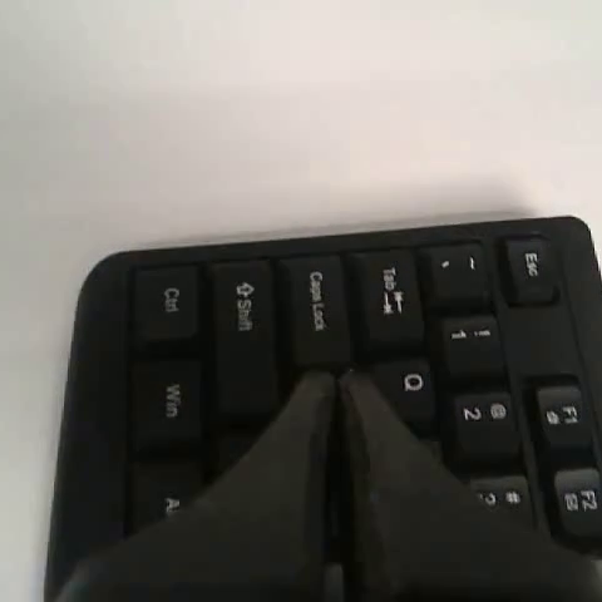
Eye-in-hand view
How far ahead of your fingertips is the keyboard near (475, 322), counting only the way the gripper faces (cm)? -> 4.1
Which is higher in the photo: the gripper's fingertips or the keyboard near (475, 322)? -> the keyboard near (475, 322)
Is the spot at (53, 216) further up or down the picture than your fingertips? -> up
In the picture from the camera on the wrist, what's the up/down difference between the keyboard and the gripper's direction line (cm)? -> 0.8 up
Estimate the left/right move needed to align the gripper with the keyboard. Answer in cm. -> 3.6 right
